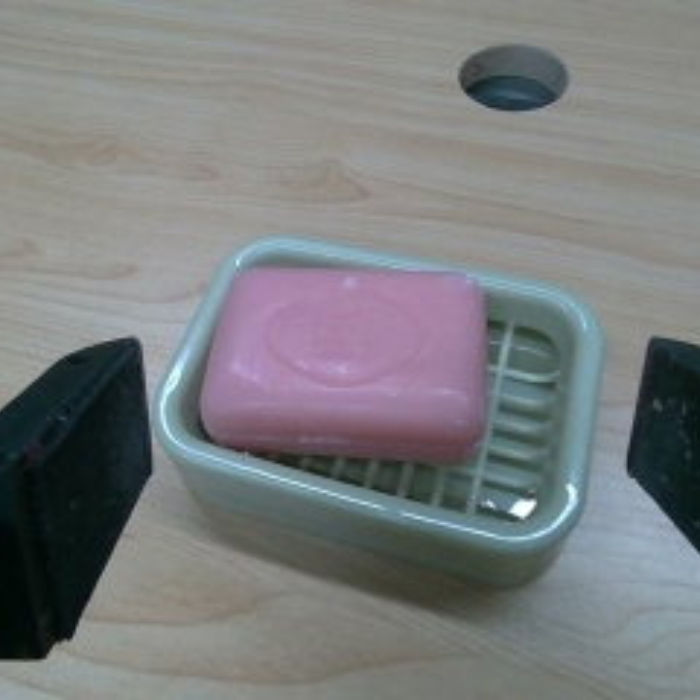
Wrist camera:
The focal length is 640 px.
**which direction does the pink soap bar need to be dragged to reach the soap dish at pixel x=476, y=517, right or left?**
right

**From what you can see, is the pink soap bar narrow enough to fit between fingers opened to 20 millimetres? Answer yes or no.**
no

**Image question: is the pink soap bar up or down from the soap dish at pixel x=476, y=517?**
up

